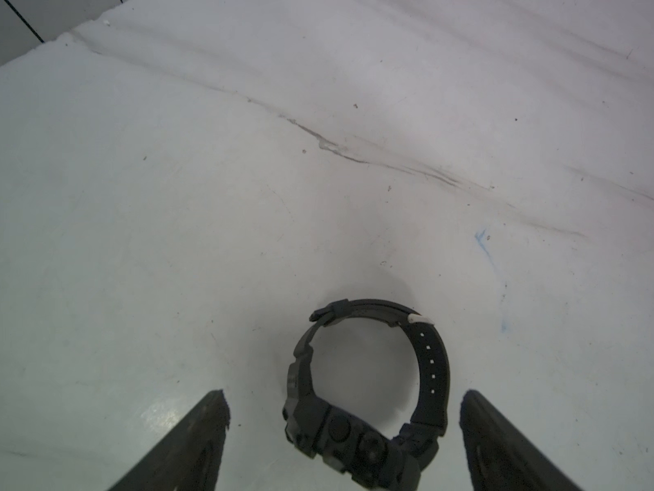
<question>How far forward must the end effector still travel before its fingertips draw even with the black sport watch located at (368, 391) (millimetres)? Just the number.</question>
<answer>33</answer>
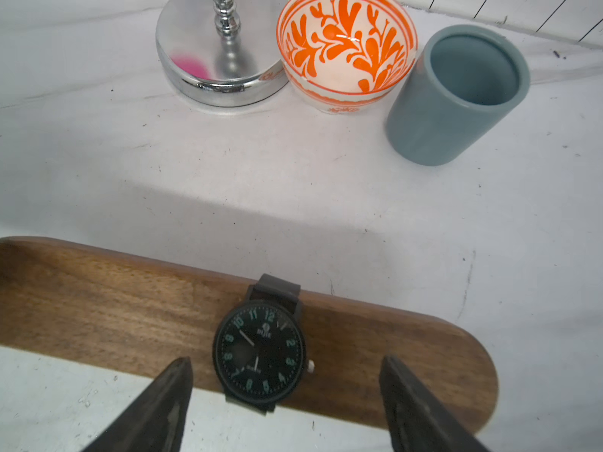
<question>How far forward must the end effector still travel before its fingertips draw even with the stand located at (88, 311) (millimetres)? Just the number.</question>
<answer>29</answer>
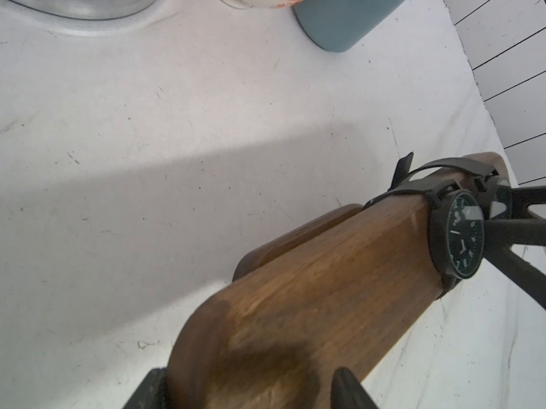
<question>How far forward must the end effector still travel before its fingertips draw even with the watch located at (459, 236) (millimetres)? Just the number.</question>
<answer>62</answer>
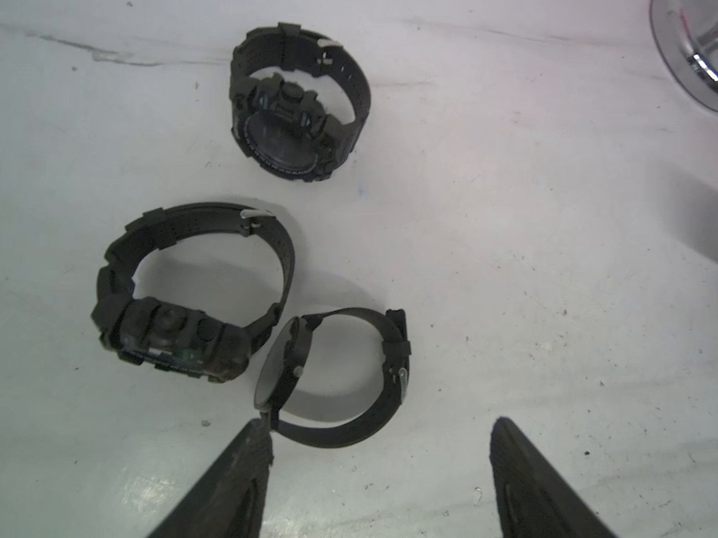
<question>How far forward must the end effector still travel before its fingertips draw even with the slim watch located at (334, 372) (millimetres)? Just the number.</question>
<answer>64</answer>
